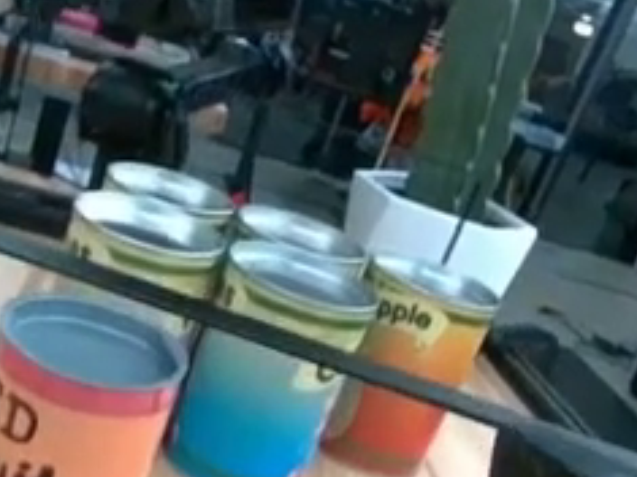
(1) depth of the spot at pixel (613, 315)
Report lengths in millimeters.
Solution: 4678
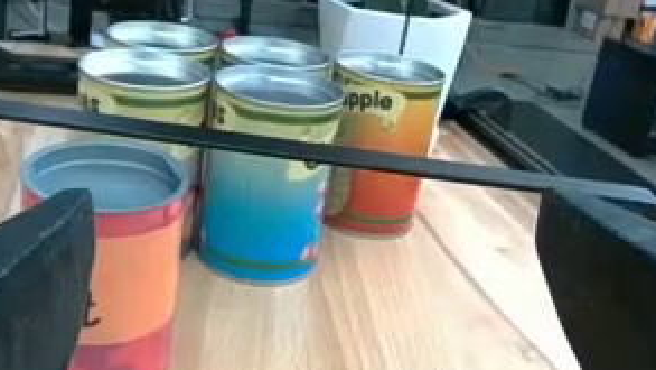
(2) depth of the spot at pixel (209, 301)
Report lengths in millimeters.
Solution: 409
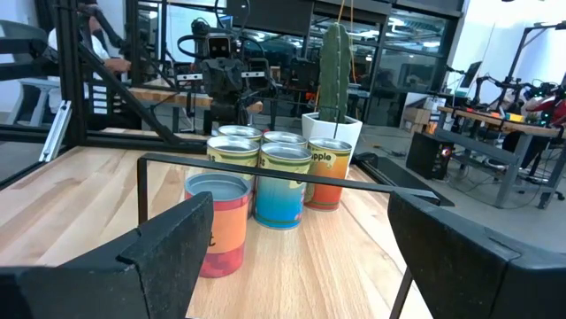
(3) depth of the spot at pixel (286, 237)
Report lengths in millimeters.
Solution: 412
